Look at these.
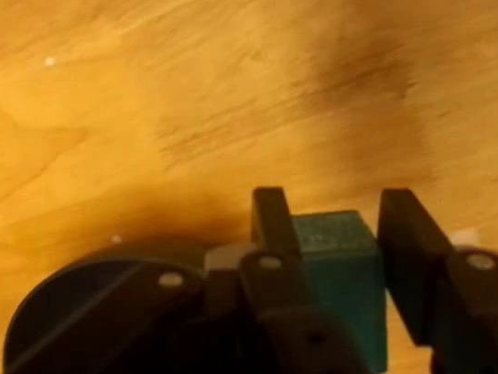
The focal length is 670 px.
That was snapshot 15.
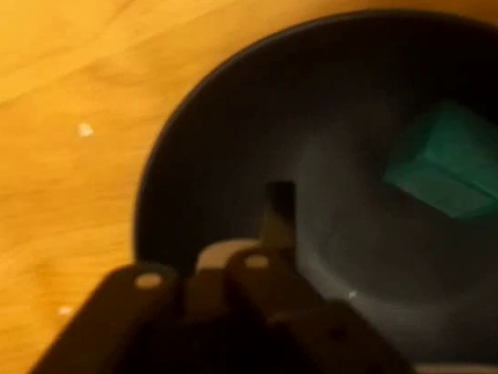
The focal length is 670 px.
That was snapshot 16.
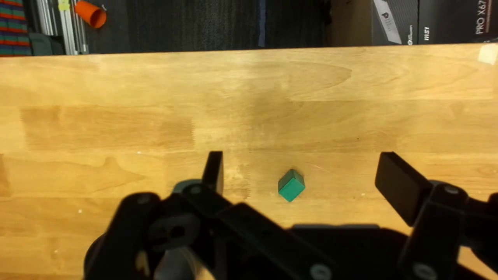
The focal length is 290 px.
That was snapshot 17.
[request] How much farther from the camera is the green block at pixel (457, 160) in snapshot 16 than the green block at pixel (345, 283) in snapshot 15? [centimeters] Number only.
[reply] 4.4
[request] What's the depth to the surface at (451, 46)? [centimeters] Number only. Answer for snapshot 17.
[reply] 37.2
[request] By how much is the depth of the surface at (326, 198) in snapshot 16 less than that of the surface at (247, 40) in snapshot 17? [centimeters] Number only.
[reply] 93.5
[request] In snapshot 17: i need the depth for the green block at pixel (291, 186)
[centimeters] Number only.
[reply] 40.5
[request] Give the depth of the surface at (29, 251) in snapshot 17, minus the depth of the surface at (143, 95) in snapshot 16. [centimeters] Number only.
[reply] 22.5
